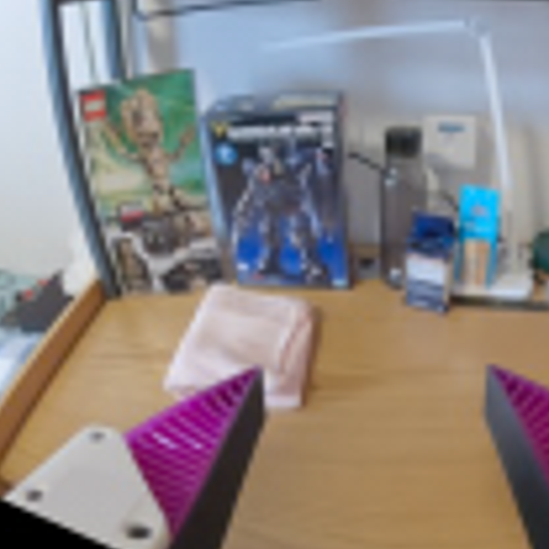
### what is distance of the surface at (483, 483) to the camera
0.427 m.

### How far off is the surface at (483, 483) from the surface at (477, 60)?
0.635 m.

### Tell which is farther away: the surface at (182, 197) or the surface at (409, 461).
The surface at (182, 197).

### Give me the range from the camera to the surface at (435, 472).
0.455 m.

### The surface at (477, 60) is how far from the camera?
0.646 m.

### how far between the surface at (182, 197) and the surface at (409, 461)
0.510 m.

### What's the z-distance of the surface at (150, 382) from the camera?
0.634 m.

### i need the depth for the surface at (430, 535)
0.392 m.

